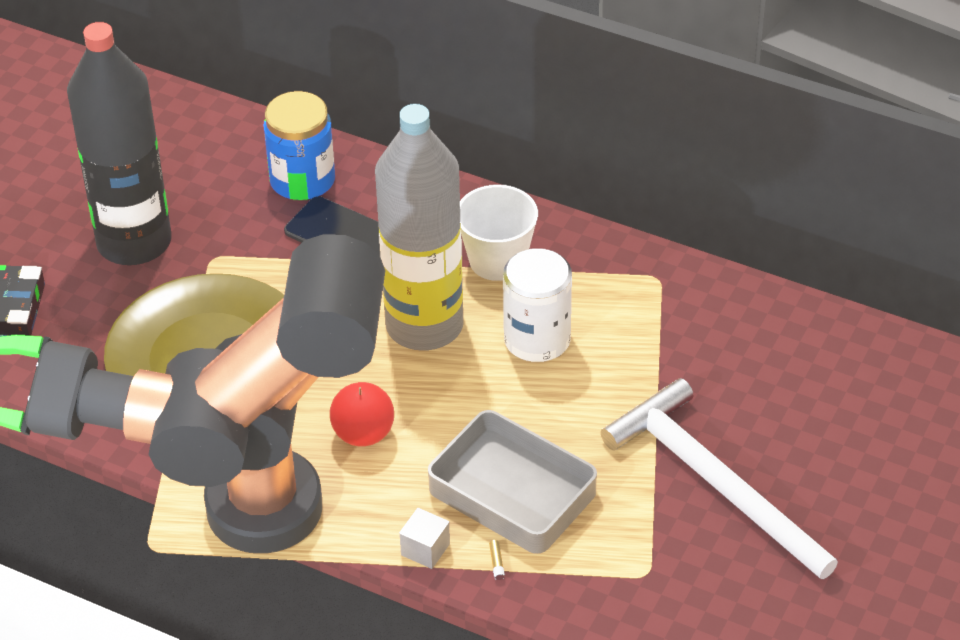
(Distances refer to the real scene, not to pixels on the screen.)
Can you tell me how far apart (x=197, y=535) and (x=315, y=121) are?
0.534 m

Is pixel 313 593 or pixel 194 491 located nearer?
pixel 194 491

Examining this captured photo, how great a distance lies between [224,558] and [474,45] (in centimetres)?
103.8

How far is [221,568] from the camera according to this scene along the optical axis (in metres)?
3.528

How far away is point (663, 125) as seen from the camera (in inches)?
110.59

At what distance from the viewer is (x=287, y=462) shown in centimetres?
237.7

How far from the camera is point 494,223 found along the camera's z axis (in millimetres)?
2704

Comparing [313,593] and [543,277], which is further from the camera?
[313,593]

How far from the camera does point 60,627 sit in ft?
6.792

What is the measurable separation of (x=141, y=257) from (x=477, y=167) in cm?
51.1

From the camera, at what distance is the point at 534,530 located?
243.0 centimetres

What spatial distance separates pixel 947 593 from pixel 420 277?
641 mm

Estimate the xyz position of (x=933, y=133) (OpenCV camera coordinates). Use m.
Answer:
(0.505, -0.208, 2.625)

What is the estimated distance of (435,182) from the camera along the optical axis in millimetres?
2437

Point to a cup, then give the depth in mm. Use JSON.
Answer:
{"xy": [496, 227], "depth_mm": 2707}

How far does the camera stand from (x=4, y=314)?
261.5 cm

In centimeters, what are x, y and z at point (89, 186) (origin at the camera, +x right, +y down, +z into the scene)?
(-43.6, -14.9, 263.5)

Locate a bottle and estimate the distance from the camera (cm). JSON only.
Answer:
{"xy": [420, 235], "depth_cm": 247.6}
